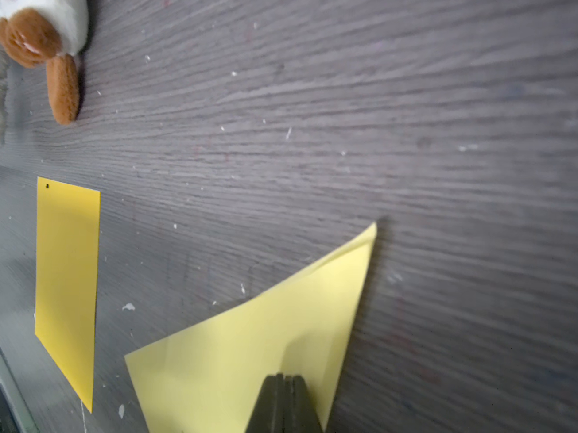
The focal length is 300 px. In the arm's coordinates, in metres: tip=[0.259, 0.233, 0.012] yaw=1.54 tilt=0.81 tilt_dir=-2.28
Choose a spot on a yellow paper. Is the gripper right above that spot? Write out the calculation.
Yellow paper: pixel (68, 204)
Going straight down, the gripper lands at: (292, 389)
Error right in the picture ≈ -0.217 m
Error up in the picture ≈ 0.062 m
Picture right, in the arm's axes = (cos(yaw), sin(yaw)) = (cos(1.54), sin(1.54)) = (0.031, 1.000)
Picture up, in the arm's axes = (-sin(yaw), cos(yaw)) = (-1.000, 0.031)
Move = error right · picture right + error up · picture up = -0.217 · (0.031, 1.000) + 0.062 · (-1.000, 0.031) = (-0.069, -0.215) m
Goal = tip + move = (0.259, 0.233) + (-0.069, -0.215) = (0.190, 0.018) m
Length of the move = √((-0.069)² + (-0.215)²) = 0.226 m
Lined up (within 0.02 m)? 0.226 ≥ 0.02, so no
